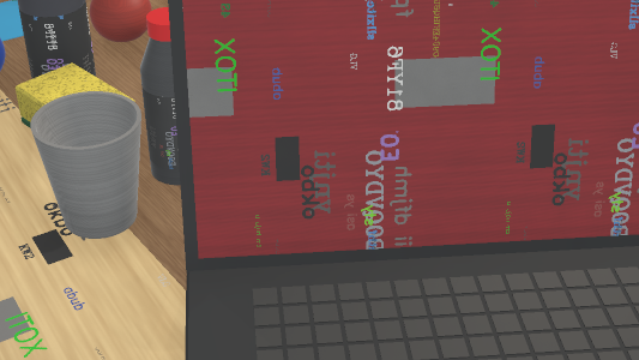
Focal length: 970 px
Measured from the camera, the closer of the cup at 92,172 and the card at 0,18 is the cup.
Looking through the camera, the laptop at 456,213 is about 66.6 centimeters away.
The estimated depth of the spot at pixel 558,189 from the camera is 66.8 centimeters.
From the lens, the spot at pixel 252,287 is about 64.8 centimeters away.
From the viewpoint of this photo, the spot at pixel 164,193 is 75.3 centimeters away.
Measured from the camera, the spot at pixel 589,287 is 65.2 centimeters away.
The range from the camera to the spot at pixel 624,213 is 67.9 centimeters.
